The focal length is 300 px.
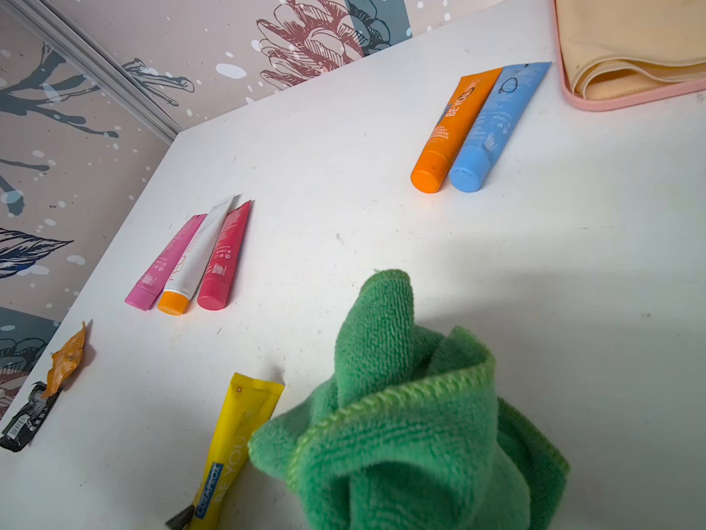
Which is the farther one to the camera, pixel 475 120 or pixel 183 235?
pixel 183 235

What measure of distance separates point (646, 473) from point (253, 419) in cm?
22.6

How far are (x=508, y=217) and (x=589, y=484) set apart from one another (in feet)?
0.476

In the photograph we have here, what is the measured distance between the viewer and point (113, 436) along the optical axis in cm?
33.0

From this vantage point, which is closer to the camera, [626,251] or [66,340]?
[626,251]

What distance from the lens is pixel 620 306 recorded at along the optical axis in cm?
15.3

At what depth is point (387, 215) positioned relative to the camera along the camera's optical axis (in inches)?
9.99

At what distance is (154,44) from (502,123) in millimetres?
625

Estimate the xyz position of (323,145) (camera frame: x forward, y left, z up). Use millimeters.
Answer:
(337, 33, 126)

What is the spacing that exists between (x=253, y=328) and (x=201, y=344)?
69 mm

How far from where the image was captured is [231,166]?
0.450m

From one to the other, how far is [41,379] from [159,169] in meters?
0.373

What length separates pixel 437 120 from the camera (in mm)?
263

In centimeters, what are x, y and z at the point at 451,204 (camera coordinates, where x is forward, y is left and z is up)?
(22.6, -7.7, 4.4)

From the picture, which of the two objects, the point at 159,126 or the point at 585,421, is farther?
the point at 159,126

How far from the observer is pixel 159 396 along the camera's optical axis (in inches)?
12.46

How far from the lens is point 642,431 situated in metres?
0.134

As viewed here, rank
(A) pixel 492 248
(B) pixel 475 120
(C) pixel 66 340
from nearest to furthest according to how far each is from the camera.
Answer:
(A) pixel 492 248 → (B) pixel 475 120 → (C) pixel 66 340

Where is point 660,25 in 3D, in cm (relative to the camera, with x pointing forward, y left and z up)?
(18.9, -21.1, 15.3)

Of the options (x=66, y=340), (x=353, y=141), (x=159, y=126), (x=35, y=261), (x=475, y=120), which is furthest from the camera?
(x=159, y=126)

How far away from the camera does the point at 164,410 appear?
1.001 ft

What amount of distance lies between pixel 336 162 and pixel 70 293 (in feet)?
2.138

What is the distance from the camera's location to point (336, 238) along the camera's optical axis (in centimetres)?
27.2
